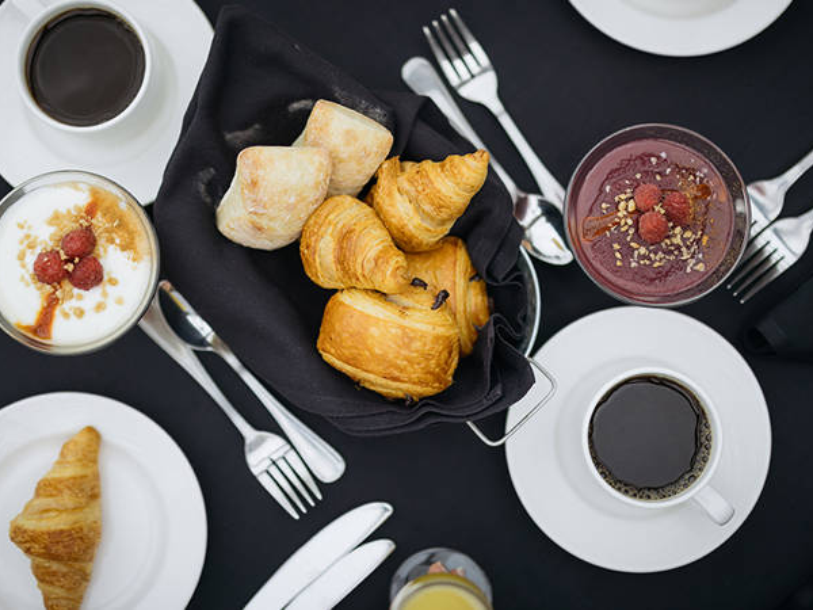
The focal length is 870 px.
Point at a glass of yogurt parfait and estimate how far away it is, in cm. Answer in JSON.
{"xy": [657, 214], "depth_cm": 47.7}
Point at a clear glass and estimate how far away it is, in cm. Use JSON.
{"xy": [717, 166], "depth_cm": 49.9}
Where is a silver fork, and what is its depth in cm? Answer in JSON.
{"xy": [258, 442], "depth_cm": 52.0}
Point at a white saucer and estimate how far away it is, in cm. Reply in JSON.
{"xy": [567, 468], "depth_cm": 51.0}
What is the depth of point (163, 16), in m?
0.49
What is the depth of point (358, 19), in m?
0.54
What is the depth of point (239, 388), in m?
0.53
